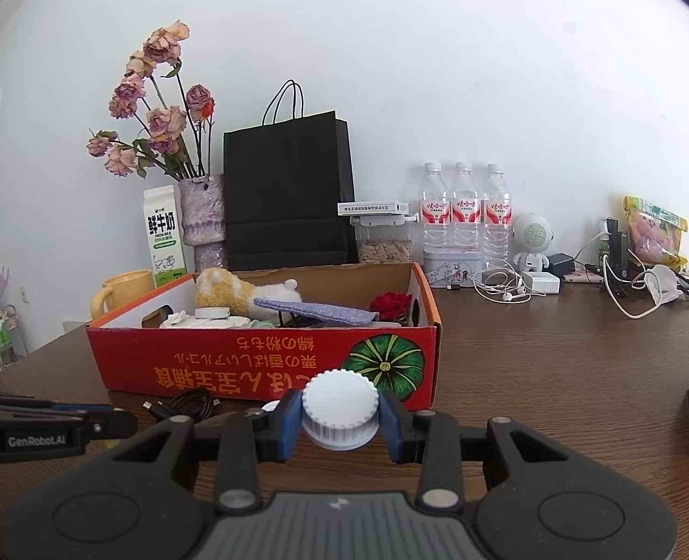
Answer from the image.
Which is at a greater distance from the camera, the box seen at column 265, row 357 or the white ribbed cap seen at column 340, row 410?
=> The box
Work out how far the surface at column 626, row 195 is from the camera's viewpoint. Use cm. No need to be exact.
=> 57 cm
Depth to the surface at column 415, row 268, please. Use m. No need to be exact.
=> 0.41 m
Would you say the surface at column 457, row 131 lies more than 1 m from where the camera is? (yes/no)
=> No
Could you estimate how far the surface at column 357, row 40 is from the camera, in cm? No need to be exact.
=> 63 cm
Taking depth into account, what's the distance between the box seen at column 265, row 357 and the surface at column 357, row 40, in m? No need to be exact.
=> 0.70 m
